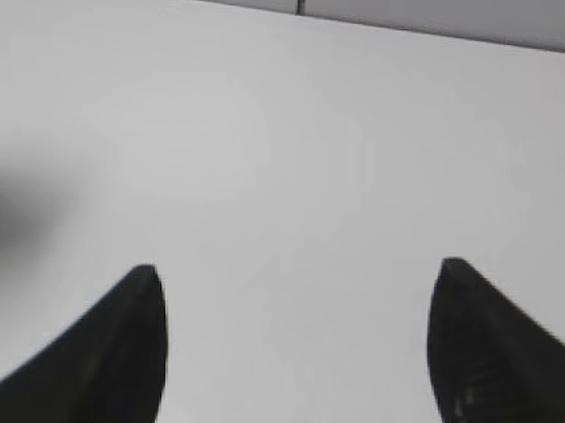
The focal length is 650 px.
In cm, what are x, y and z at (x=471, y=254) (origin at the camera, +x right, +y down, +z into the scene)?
(7.4, 1.7, 25.2)

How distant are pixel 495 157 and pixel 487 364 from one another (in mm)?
203

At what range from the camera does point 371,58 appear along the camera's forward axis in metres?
0.315

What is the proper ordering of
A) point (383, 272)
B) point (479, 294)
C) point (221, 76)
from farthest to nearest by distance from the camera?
point (221, 76) > point (383, 272) > point (479, 294)

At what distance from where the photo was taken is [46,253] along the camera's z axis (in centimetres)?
24.7

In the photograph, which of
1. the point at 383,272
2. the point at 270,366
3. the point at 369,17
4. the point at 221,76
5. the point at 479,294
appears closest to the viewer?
the point at 479,294

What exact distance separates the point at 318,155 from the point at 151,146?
2.81 inches

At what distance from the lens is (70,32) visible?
31.8cm

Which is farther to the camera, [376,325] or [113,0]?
[113,0]

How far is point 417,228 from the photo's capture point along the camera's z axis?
25.8 cm

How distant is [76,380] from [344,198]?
0.191m

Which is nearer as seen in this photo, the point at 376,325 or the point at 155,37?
the point at 376,325

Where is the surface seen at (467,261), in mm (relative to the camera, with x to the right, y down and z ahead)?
(72, 19, 252)

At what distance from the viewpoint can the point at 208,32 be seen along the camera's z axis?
1.058 ft

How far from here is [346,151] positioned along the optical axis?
0.280 m

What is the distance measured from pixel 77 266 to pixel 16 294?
0.022 metres

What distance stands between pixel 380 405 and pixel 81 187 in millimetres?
143

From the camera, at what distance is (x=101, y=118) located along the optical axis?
286 mm

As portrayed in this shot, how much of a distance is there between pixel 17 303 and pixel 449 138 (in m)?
0.187

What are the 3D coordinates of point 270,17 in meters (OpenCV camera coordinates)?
(-0.006, -0.100, 0.331)

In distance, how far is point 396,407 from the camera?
21.8cm

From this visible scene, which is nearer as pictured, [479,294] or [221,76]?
[479,294]

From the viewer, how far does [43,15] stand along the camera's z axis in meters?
0.324
